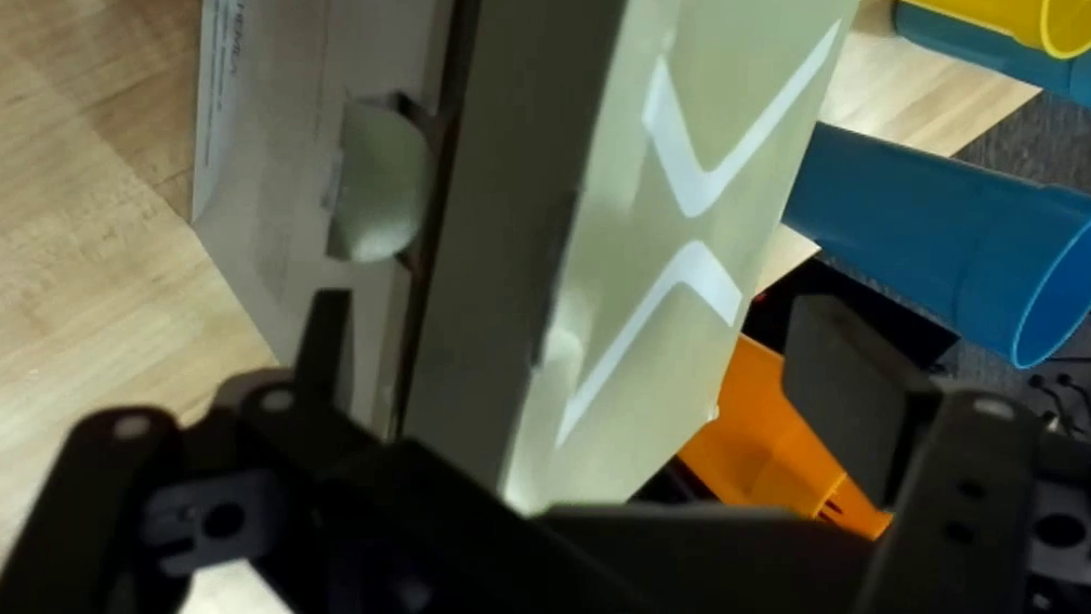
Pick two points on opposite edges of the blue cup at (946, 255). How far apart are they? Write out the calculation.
True size ~ 7.8 cm
Edge pixels: (928, 314), (974, 166)
Size in the image = sqrt((974 - 928)**2 + (314 - 166)**2) = 155 px
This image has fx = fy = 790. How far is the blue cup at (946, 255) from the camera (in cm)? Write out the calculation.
Depth = focal length * true size / size in the image = 790 * 7.8 / 155 = 39.8 cm
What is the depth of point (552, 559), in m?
0.076
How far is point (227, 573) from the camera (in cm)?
38.8
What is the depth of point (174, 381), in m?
0.324
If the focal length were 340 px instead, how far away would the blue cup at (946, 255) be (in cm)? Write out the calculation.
Depth = focal length * true size / size in the image = 340 * 7.8 / 155 = 17.1 cm
